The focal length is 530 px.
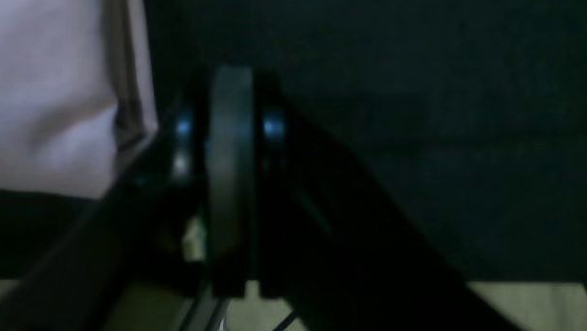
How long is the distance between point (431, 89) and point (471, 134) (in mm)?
21

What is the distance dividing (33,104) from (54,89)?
0.44 inches

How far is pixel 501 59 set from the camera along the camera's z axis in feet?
0.578

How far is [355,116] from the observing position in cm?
18.9

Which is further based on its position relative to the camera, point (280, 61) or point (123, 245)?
point (280, 61)

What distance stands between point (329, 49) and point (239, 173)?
0.104m

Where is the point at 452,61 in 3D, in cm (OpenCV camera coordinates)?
(5.2, -3.4, 17.8)

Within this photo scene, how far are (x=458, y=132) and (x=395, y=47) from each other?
0.120 feet

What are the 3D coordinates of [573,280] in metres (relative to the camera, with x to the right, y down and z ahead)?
(0.099, 0.041, 0.199)

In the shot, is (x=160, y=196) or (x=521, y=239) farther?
(x=521, y=239)

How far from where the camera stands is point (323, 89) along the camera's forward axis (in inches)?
7.34

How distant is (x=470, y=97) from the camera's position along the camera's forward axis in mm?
182

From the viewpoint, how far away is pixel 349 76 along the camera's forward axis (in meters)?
0.184

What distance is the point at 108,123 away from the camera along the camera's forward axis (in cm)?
19.1

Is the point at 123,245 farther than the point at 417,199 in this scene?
No

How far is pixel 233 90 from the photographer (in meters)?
0.093

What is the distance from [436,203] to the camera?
0.641 feet

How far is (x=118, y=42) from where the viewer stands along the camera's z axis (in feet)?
0.612

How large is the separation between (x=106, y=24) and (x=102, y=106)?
0.098 ft

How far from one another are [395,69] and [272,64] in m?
0.042

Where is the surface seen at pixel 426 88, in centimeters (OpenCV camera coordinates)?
(4.4, -2.6, 18.2)
